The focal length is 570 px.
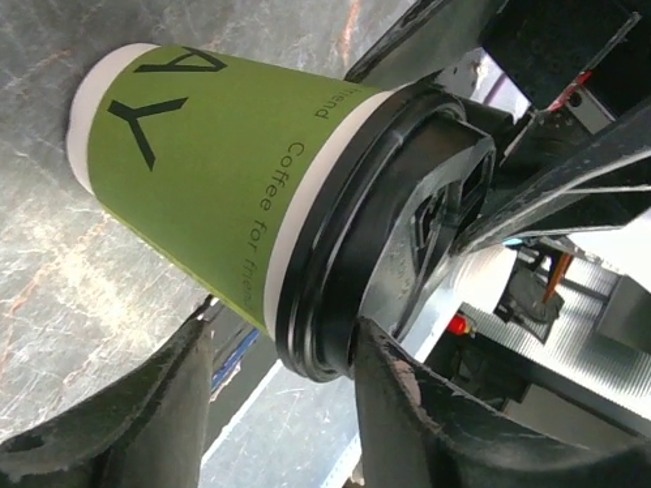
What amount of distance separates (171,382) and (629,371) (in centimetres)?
445.0

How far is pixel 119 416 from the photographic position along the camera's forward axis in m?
0.082

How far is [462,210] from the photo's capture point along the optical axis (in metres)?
0.167

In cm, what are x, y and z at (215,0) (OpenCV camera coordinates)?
(-4.3, -9.4, 21.8)

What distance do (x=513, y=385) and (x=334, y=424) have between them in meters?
3.971

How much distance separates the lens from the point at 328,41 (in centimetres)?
29.6

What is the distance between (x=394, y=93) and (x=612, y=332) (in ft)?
14.285

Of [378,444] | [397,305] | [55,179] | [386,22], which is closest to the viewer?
[378,444]

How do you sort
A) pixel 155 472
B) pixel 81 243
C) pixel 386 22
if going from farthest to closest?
pixel 386 22
pixel 81 243
pixel 155 472

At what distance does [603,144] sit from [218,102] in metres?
0.111

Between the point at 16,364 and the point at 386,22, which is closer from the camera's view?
the point at 16,364

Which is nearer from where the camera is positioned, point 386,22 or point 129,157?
point 129,157

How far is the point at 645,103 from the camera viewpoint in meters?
0.168

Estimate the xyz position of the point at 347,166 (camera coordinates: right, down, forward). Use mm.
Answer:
(5, -18, 129)

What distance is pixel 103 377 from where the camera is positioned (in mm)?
254

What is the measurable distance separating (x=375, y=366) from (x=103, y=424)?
56 mm

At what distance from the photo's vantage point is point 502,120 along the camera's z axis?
1.281 ft

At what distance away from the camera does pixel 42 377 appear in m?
0.220

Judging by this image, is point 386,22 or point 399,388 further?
point 386,22

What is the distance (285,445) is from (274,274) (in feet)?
1.352

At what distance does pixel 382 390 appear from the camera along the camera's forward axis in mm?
105

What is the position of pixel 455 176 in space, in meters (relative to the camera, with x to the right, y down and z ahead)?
(0.032, -0.017, 0.145)

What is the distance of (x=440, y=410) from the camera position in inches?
3.42
